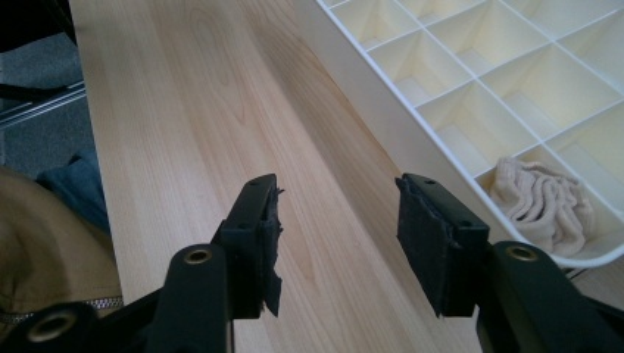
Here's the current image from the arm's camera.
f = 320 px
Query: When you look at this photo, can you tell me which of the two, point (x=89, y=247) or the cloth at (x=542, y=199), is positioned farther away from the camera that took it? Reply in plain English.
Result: Of point (x=89, y=247) and the cloth at (x=542, y=199), the camera is farther from point (x=89, y=247).
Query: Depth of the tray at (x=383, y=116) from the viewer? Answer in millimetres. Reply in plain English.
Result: The depth of the tray at (x=383, y=116) is 208 mm.
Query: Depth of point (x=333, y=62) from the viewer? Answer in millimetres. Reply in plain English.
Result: From the lens, point (x=333, y=62) is about 250 mm away.
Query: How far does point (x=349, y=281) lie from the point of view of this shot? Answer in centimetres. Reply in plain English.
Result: From the lens, point (x=349, y=281) is about 20.5 cm away.
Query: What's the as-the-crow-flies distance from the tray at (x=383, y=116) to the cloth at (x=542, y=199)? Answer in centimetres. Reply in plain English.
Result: The segment joining the tray at (x=383, y=116) and the cloth at (x=542, y=199) has a length of 10.1 cm.
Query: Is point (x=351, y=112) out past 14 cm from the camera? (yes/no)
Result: yes
